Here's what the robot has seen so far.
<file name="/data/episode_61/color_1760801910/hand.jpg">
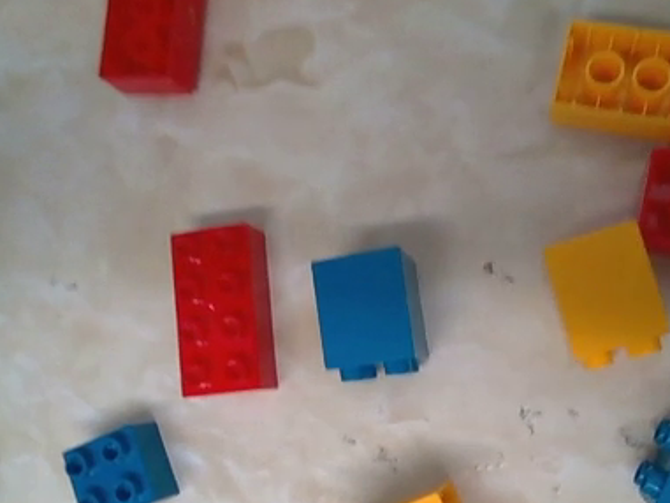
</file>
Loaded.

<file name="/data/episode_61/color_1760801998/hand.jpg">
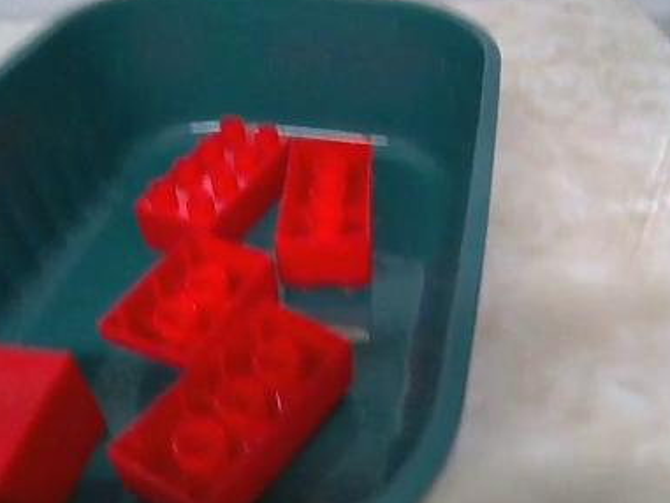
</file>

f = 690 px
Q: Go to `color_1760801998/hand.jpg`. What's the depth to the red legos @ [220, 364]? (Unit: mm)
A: It's about 197 millimeters away.
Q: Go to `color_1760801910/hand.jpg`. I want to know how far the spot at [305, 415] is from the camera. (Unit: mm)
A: Roughly 268 millimeters.
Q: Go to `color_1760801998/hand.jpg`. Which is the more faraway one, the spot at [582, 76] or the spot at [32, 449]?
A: It's the spot at [582, 76].
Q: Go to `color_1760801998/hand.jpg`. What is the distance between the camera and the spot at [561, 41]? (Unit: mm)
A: Somewhere near 406 millimeters.
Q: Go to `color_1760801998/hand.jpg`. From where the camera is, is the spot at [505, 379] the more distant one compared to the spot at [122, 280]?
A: no
